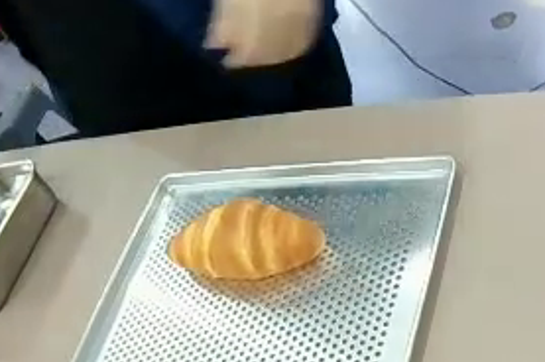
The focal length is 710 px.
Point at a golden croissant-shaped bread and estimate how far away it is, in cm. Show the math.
Position in the image: (246, 239)
Edge pixels: (245, 199), (245, 278)
Span in pixels = 278 - 199 = 79 px
Physical span ~ 6.4 cm
Depth = focal length * physical span / span in pixels = 710 * 6.4 / 79 = 57.5 cm
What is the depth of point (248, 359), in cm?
54.4
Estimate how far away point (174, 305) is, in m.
0.61
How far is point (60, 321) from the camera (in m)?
0.67
